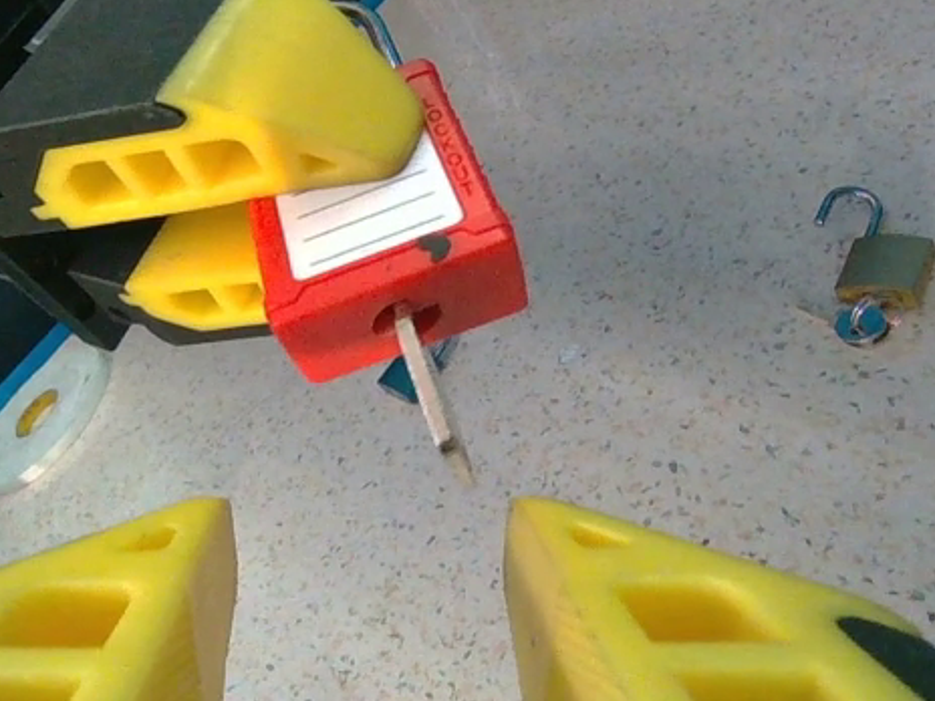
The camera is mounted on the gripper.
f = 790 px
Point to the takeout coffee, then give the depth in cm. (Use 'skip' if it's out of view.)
skip
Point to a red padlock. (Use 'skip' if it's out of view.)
383,248
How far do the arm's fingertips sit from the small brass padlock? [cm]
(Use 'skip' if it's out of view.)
25cm.
